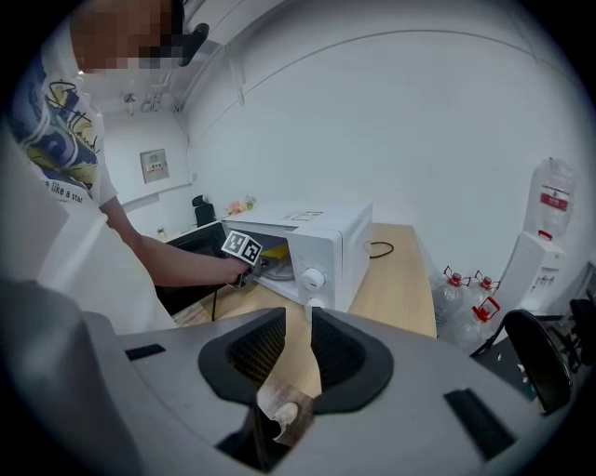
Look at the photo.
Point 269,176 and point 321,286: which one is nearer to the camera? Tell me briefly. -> Between point 269,176 and point 321,286, the one closer to the camera is point 321,286.
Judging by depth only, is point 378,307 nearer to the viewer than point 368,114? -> Yep.
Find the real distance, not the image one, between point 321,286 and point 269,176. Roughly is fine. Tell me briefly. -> The straight-line distance between point 321,286 and point 269,176 is 126cm.
